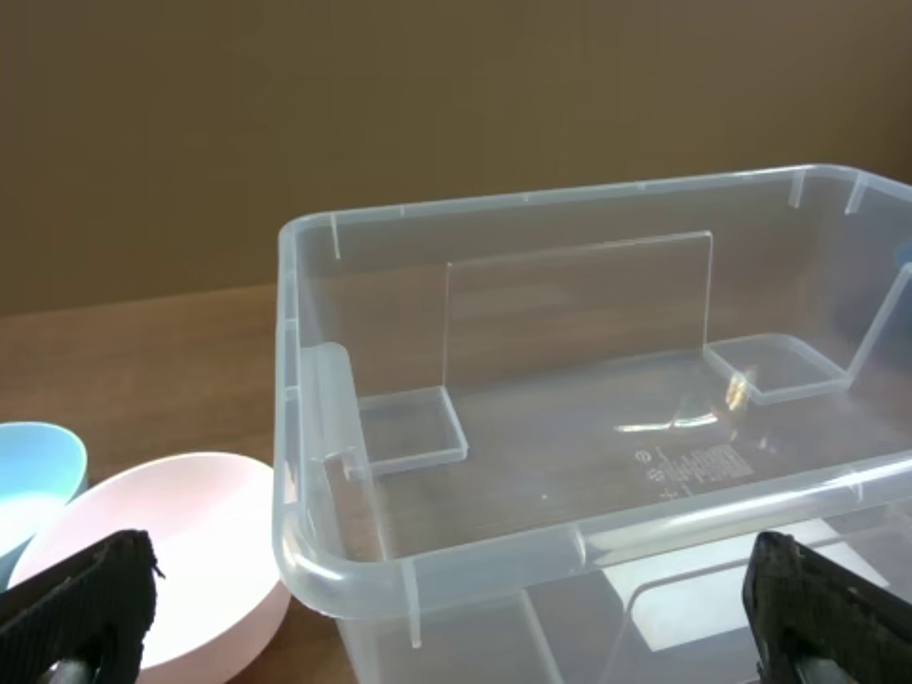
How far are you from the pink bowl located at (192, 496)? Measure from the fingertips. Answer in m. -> 0.256 m
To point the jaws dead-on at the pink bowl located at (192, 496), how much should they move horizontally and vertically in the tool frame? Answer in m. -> 0.132 m left / 0.134 m down
